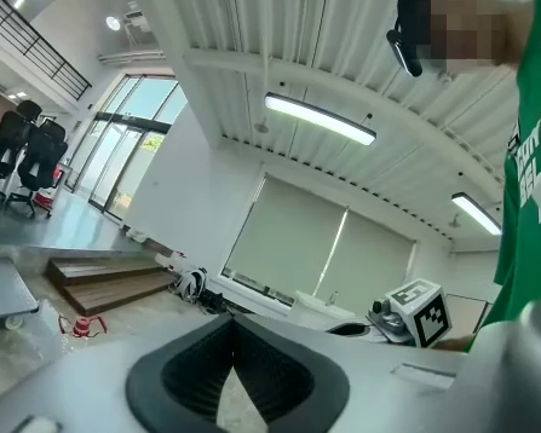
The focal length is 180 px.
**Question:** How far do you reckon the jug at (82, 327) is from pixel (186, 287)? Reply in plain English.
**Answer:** The direct distance between the jug at (82, 327) and pixel (186, 287) works out to 199.2 centimeters.

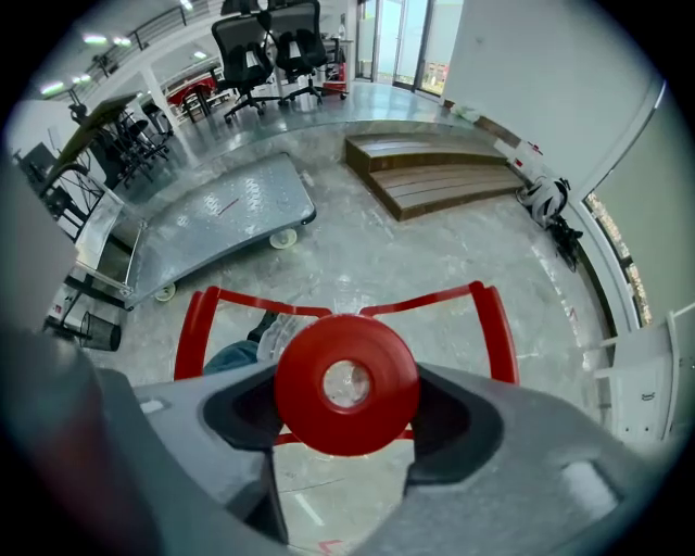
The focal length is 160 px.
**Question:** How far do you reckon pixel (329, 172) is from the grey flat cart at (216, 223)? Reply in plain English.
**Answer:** The direct distance between pixel (329, 172) and the grey flat cart at (216, 223) works out to 80.0 centimeters.

